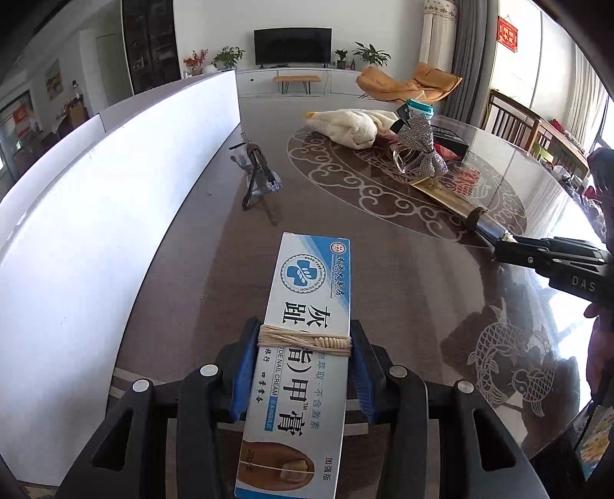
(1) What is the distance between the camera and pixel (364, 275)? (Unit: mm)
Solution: about 155 mm
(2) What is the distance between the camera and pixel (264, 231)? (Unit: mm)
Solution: about 181 mm
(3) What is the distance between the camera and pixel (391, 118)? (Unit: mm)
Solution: about 275 mm
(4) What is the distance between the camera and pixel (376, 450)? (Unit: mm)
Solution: about 89 mm
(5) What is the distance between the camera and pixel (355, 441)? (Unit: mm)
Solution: about 93 mm
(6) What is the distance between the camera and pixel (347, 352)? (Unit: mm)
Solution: about 97 mm
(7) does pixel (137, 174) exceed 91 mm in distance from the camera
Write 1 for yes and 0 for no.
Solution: 1
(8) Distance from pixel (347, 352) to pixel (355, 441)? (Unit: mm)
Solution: about 51 mm
